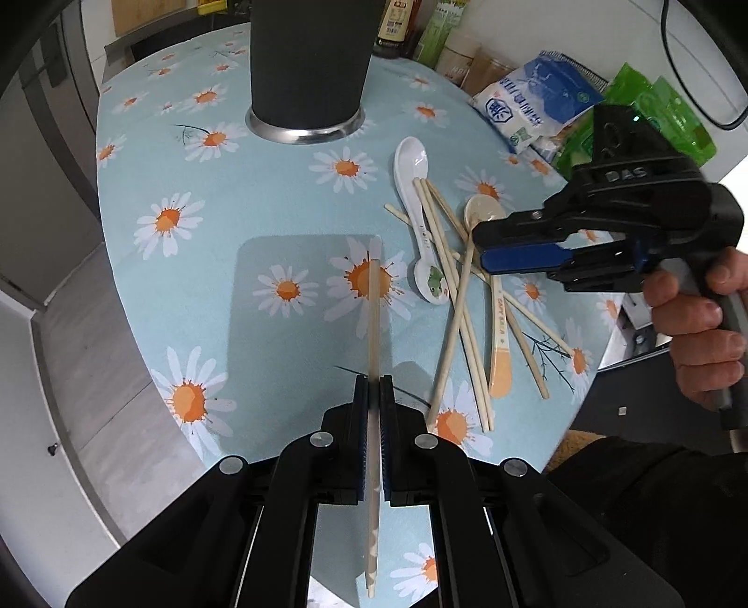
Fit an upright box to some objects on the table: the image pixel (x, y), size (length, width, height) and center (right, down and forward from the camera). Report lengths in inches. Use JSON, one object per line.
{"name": "white plastic spoon", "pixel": [410, 161], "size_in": [5.4, 1.0, 1.0], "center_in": [1.3, -2.6, 7.8]}

